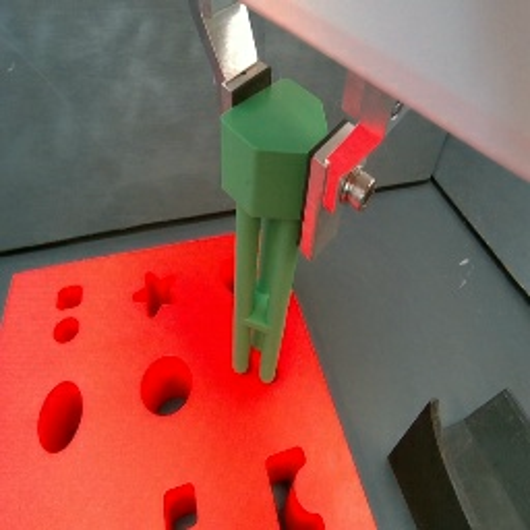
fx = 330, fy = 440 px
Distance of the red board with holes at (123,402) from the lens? about 221mm
